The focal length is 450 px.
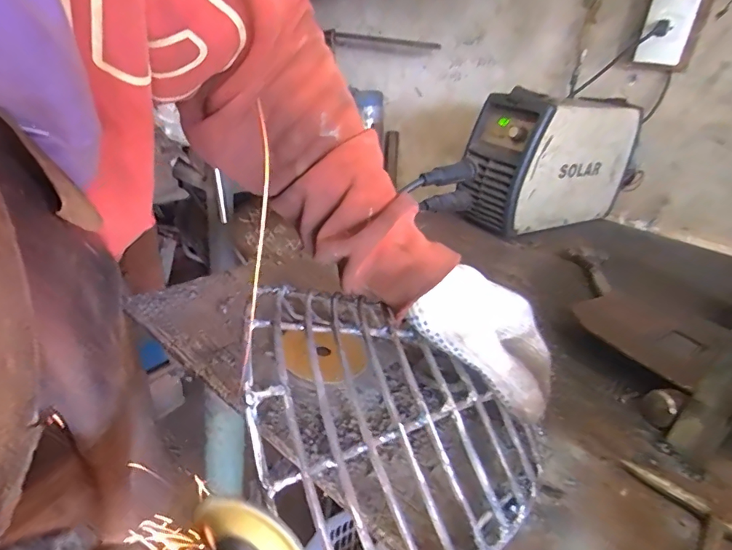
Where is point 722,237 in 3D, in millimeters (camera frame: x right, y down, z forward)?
(651, -69, 824)

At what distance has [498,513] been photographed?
0.917ft

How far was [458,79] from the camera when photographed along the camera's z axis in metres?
1.068

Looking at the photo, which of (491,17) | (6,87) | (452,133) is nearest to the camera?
(6,87)

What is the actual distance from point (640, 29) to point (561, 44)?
0.539 feet

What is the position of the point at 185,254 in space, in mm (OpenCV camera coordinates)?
(-579, -65, 1453)

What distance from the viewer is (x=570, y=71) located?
0.889 metres

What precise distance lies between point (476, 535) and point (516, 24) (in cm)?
100.8

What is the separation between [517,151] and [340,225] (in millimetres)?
487

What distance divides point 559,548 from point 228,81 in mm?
372

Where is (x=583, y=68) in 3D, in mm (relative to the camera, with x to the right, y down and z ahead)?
(435, -412, 905)

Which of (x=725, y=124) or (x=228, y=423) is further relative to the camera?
(x=725, y=124)

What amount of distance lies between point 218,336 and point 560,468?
12.69 inches

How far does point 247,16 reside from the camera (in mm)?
253

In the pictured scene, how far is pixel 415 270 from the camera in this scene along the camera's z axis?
1.033 ft

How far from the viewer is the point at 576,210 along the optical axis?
82.3 cm

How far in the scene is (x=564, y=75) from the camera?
896 millimetres

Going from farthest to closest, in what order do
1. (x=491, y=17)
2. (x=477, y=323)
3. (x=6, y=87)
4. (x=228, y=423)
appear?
(x=491, y=17), (x=228, y=423), (x=477, y=323), (x=6, y=87)

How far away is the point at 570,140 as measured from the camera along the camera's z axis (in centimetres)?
73.0

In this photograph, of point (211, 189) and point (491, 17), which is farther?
point (211, 189)

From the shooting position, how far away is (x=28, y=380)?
6.37 inches

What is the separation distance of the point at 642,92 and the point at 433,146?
0.494 meters

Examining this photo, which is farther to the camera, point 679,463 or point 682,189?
point 682,189
